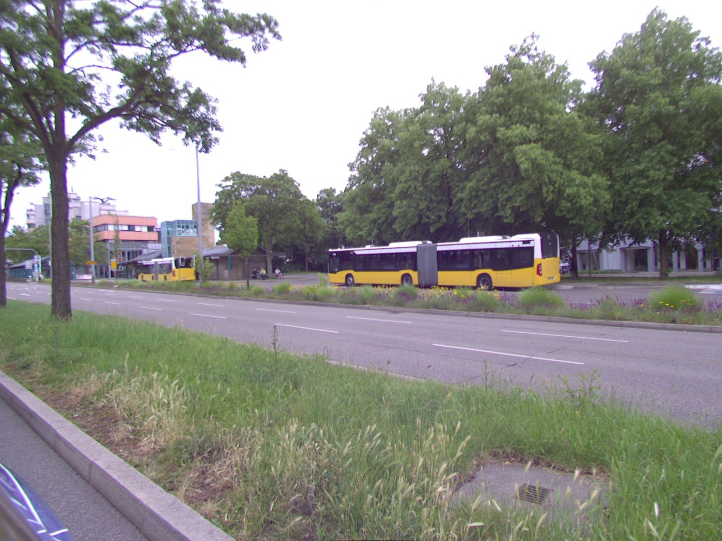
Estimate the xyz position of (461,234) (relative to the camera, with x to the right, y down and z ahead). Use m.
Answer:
(7.38, -2.58, 32.70)

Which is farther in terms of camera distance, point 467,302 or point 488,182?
point 488,182

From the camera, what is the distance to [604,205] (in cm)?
2441

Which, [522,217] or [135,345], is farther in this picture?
[522,217]

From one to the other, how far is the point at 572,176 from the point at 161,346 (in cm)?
2226

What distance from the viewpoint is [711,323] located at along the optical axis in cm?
1123

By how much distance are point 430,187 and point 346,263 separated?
28.4 feet

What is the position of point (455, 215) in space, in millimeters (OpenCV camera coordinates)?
(6723, -3783, 31786)

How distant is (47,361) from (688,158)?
31871mm

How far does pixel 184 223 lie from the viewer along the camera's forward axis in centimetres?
7025

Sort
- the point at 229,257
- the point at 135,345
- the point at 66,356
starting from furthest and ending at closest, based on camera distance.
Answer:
the point at 229,257 > the point at 135,345 > the point at 66,356

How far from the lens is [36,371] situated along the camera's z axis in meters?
6.57

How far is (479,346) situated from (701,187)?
81.2 ft

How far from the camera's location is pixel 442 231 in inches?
1362

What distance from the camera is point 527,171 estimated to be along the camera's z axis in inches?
911

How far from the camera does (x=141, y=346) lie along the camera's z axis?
290 inches

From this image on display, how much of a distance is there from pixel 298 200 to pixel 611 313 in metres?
42.3

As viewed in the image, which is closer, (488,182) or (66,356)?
(66,356)

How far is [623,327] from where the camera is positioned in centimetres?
1175

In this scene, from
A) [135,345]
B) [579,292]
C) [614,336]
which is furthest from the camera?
[579,292]

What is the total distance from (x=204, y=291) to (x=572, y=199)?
24.3 meters

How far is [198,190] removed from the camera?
116 ft

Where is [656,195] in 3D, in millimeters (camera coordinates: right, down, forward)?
(16470, -4048, 24454)
